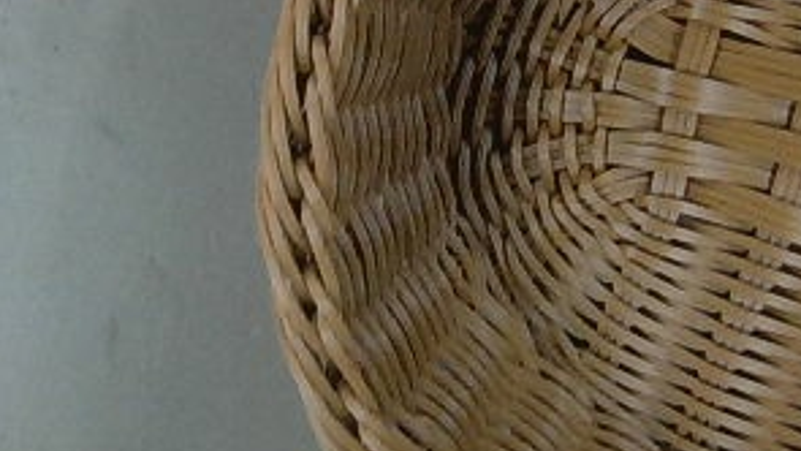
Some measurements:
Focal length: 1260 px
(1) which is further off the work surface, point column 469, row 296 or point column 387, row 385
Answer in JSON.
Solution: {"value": "point column 387, row 385"}
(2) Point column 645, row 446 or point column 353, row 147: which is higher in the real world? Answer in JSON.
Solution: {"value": "point column 353, row 147"}
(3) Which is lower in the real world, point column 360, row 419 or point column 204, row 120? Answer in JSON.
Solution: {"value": "point column 204, row 120"}
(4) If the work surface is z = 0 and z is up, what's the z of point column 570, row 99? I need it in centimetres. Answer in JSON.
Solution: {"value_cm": 1.5}
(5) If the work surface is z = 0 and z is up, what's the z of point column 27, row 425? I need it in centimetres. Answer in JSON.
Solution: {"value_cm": 0.0}
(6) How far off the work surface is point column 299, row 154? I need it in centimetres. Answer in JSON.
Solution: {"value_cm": 7.1}
